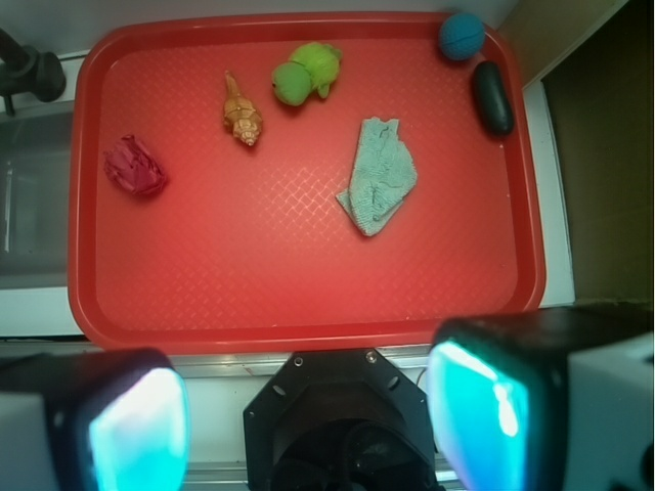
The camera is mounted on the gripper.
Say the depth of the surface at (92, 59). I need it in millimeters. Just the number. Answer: 299
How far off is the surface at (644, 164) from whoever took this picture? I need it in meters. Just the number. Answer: 0.222
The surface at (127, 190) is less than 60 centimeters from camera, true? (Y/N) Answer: Y.
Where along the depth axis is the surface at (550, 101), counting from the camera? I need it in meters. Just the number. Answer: 0.310
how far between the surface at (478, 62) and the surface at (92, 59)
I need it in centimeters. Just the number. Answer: 37.0
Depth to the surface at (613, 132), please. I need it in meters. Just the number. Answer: 0.246
